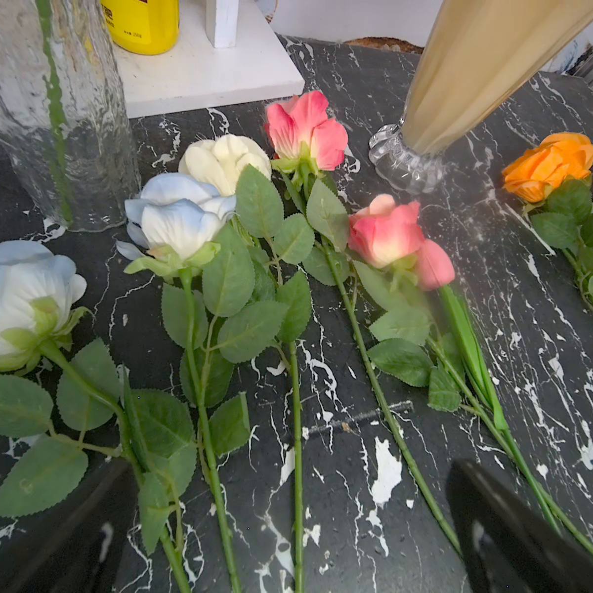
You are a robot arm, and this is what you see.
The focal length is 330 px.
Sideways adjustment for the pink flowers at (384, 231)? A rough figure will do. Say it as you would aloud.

right by eight centimetres

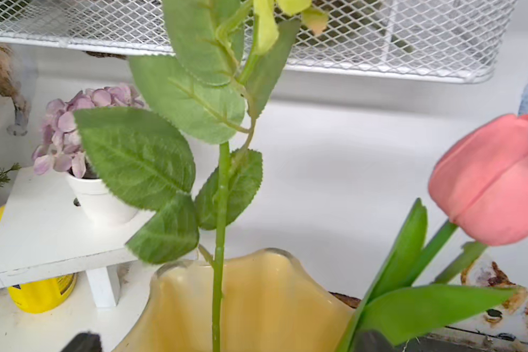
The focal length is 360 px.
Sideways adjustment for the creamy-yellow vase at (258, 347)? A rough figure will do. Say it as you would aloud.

right by two centimetres

